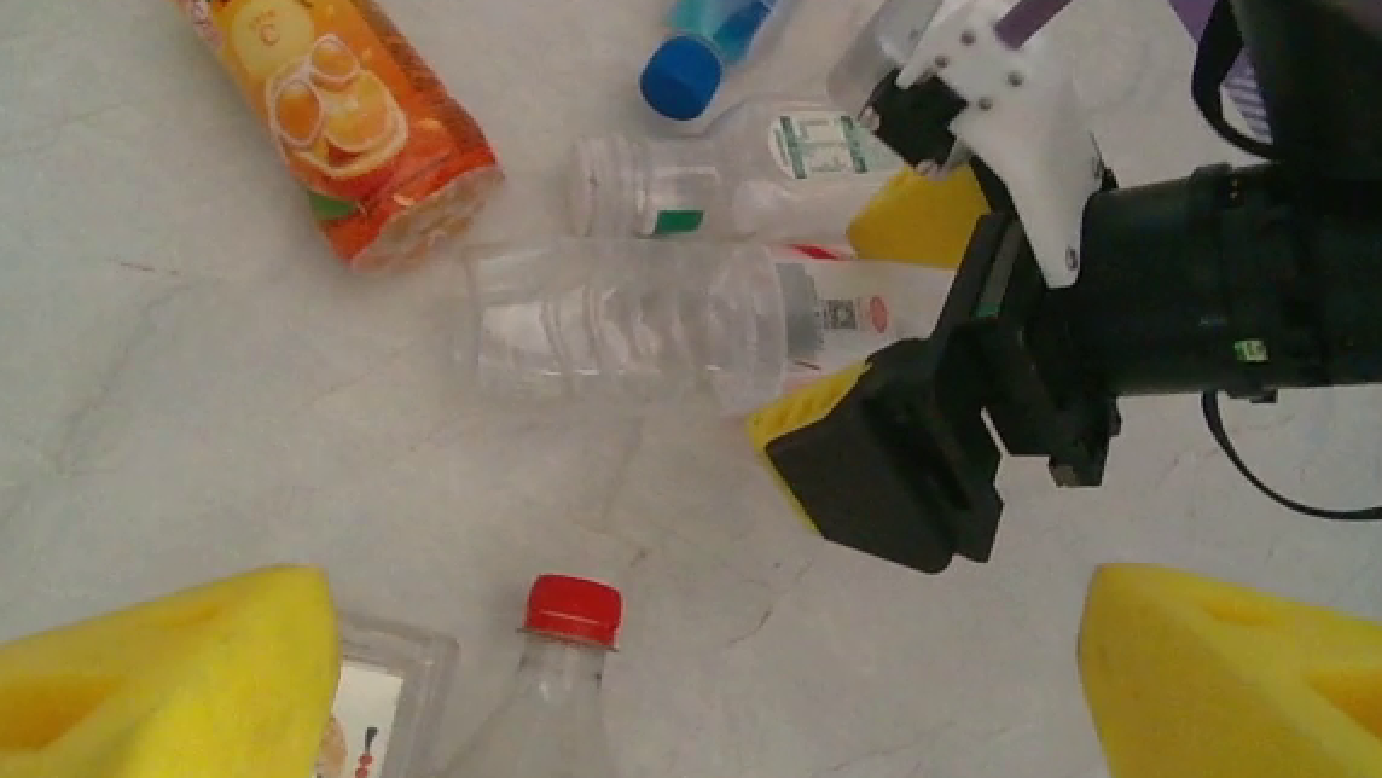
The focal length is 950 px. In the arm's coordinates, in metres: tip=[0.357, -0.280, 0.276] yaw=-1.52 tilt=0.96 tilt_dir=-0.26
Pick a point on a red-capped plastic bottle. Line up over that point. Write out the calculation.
Red-capped plastic bottle: at (535, 771)
Where the gripper would land: (416, 671)
Error right in the picture ~ 0.042 m
Error up in the picture ~ -0.026 m
Picture right, in the arm's axes = (cos(yaw), sin(yaw)) = (cos(-1.52), sin(-1.52)) = (0.051, -0.999)
Picture up, in the arm's axes = (-sin(yaw), cos(yaw)) = (0.999, 0.051)
Move = error right * picture right + error up * picture up = 0.042 * (0.051, -0.999) + (-0.026) * (0.999, 0.051) = (-0.024, -0.043) m
New position = tip + move = (0.357, -0.280) + (-0.024, -0.043) = (0.333, -0.323) m
Length of the move = sqrt((-0.024)**2 + (-0.043)**2) = 0.049 m
Lined up already (within 0.02 m)? 0.049 >= 0.02, so no
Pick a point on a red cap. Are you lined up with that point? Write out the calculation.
Red cap: at (566, 605)
Where the gripper would land: (416, 671)
Error right in the picture ~ 0.044 m
Error up in the picture ~ 0.020 m
Picture right, in the arm's axes = (cos(yaw), sin(yaw)) = (cos(-1.52), sin(-1.52)) = (0.051, -0.999)
Picture up, in the arm's axes = (-sin(yaw), cos(yaw)) = (0.999, 0.051)
Move = error right * picture right + error up * picture up = 0.044 * (0.051, -0.999) + 0.020 * (0.999, 0.051) = (0.022, -0.043) m
New position = tip + move = (0.357, -0.280) + (0.022, -0.043) = (0.379, -0.323) m
Length of the move = sqrt(0.022**2 + (-0.043)**2) = 0.048 m
Lined up (within 0.02 m)? 0.048 >= 0.02, so no
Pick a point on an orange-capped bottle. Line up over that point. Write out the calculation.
Orange-capped bottle: at (395, 167)
Where the gripper would land: (416, 671)
Error right in the picture ~ -0.026 m
Error up in the picture ~ 0.146 m
Picture right, in the arm's axes = (cos(yaw), sin(yaw)) = (cos(-1.52), sin(-1.52)) = (0.051, -0.999)
Picture up, in the arm's axes = (-sin(yaw), cos(yaw)) = (0.999, 0.051)
Move = error right * picture right + error up * picture up = -0.026 * (0.051, -0.999) + 0.146 * (0.999, 0.051) = (0.145, 0.033) m
New position = tip + move = (0.357, -0.280) + (0.145, 0.033) = (0.502, -0.247) m
Length of the move = sqrt(0.145**2 + 0.033**2) = 0.149 m
Lined up already (within 0.02 m)? 0.149 >= 0.02, so no
